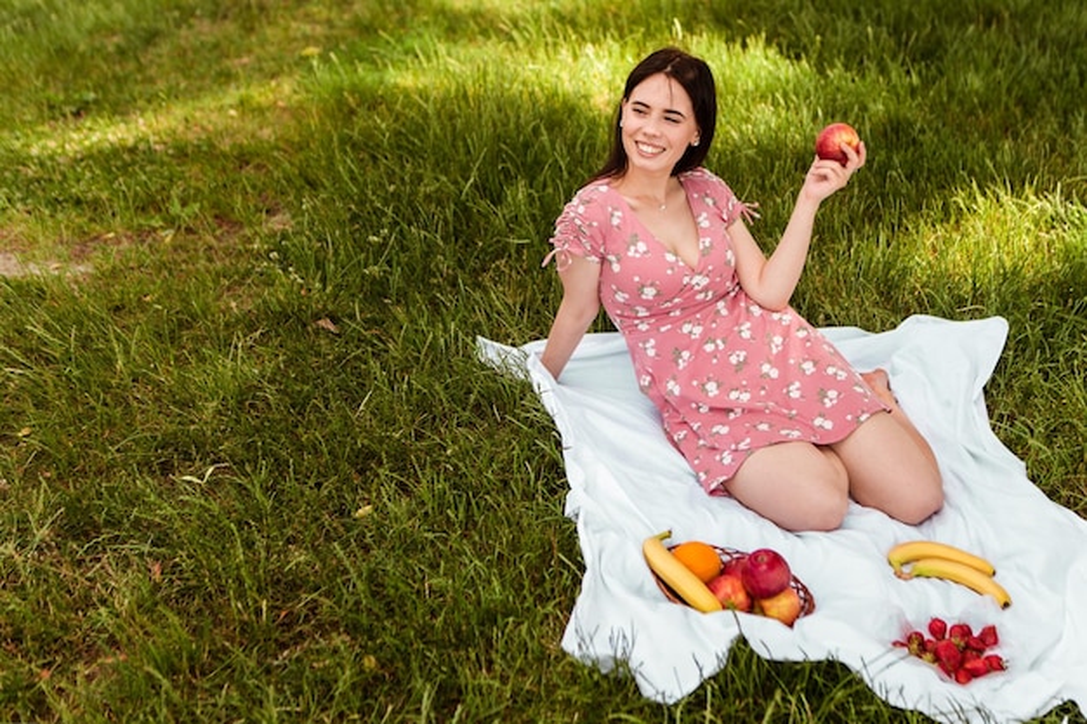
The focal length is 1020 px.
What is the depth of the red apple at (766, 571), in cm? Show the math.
Endpoints: (740, 574), (792, 574)
True size ≈ 13.5 cm
Size in pixels = 792 - 740 = 52 px
Distance = focal length · true size / size in pixels = 1020 · 13.5 / 52 = 264.8 cm
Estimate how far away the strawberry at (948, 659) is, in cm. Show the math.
Endpoints: (941, 640), (953, 675)
True size ≈ 9.3 cm
Size in pixels = √((953 - 941)² + (675 - 640)²) = 37 px
Distance = focal length · true size / size in pixels = 1020 · 9.3 / 37 = 256.4 cm
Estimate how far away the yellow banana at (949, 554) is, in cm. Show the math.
Endpoints: (887, 559), (993, 566)
True size ≈ 30.6 cm
Size in pixels = √((993 - 887)² + (566 - 559)²) = 106 px
Distance = focal length · true size / size in pixels = 1020 · 30.6 / 106 = 294.5 cm
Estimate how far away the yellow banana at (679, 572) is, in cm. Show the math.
Endpoints: (647, 538), (707, 613)
True size ≈ 26.1 cm
Size in pixels = √((707 - 647)² + (613 - 538)²) = 96 px
Distance = focal length · true size / size in pixels = 1020 · 26.1 / 96 = 277.3 cm
